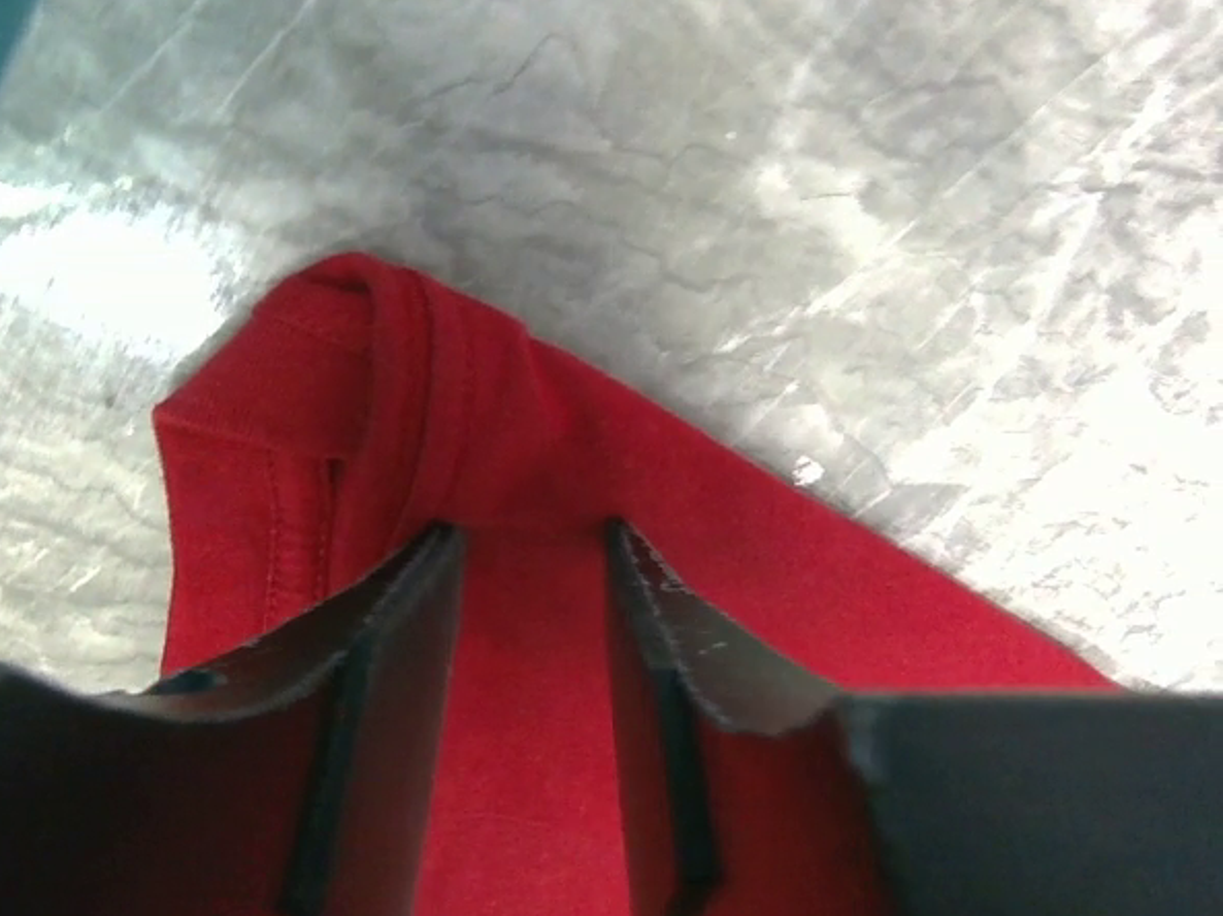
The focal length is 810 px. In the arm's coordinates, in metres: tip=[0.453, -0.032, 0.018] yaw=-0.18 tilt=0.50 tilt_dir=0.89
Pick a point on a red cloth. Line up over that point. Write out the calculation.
Red cloth: pixel (378, 405)
Where the gripper would land: (525, 531)
Error right in the image: about -0.025 m
Error up in the image: about 0.031 m
Image right, in the arm's axes = (cos(yaw), sin(yaw)) = (cos(-0.18), sin(-0.18)) = (0.984, -0.179)
Image up, in the arm's axes = (-sin(yaw), cos(yaw)) = (0.179, 0.984)
Move = error right * image right + error up * image up = -0.025 * (0.984, -0.179) + 0.031 * (0.179, 0.984) = (-0.019, 0.035) m
New position = tip + move = (0.453, -0.032) + (-0.019, 0.035) = (0.434, 0.003) m
Distance to move = sqrt((-0.019)^2 + 0.035^2) = 0.040 m
Lined up already (within 0.02 m)? 0.040 >= 0.02, so no
